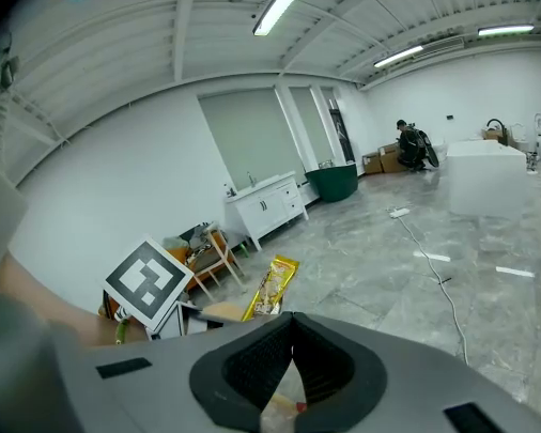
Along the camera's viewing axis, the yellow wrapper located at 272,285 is 0.23 meters out.
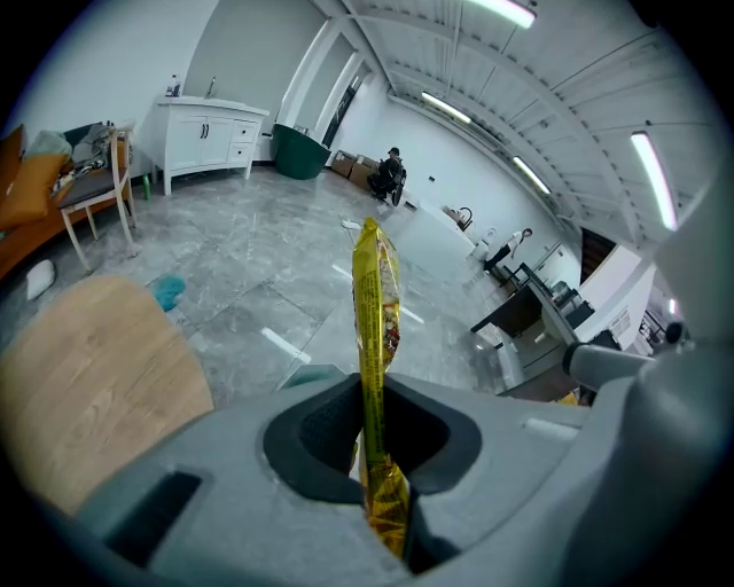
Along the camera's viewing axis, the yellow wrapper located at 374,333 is 0.10 meters out.
